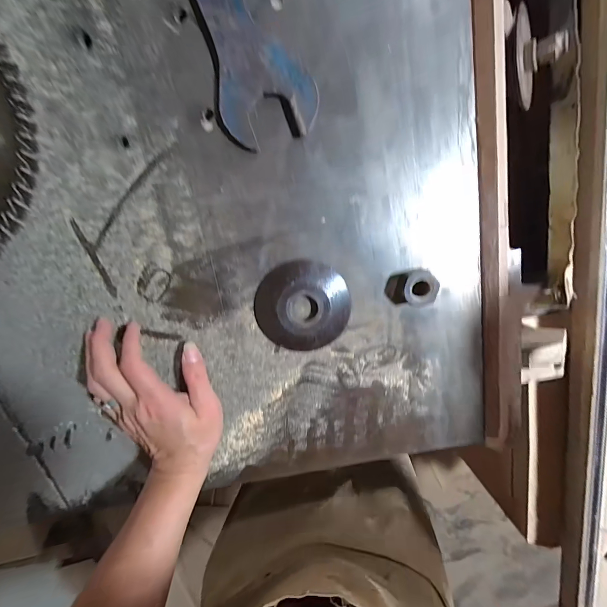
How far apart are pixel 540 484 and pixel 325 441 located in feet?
1.90

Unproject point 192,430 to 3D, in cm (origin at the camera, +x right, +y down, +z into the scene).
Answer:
(-11.0, 12.5, 31.2)

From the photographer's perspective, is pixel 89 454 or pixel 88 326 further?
pixel 89 454

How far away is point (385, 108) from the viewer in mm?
308

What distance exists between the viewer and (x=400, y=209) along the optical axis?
33.1 centimetres

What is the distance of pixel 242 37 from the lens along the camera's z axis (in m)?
0.29

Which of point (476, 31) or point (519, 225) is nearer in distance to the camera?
point (476, 31)

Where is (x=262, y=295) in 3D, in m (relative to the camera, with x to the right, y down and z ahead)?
(-0.044, -0.009, 0.338)

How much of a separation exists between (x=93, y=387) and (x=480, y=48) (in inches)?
19.62

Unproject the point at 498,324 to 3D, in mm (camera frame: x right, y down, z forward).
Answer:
(218, 24, 353)

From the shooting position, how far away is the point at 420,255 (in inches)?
13.50

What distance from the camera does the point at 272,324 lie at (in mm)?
344

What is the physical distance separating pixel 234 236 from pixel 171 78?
0.16 meters

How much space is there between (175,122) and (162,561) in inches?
16.88

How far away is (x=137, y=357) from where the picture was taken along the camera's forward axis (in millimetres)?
308

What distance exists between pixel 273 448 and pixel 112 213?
0.32 meters

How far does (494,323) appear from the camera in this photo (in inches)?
13.95

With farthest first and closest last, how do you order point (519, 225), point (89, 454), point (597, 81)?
point (519, 225) > point (597, 81) > point (89, 454)

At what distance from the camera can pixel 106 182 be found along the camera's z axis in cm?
31.3

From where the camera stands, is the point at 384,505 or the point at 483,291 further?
the point at 384,505

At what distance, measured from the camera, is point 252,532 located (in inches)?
23.55

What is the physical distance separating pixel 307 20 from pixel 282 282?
24.3 centimetres

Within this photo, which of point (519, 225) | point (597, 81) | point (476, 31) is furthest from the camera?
point (519, 225)
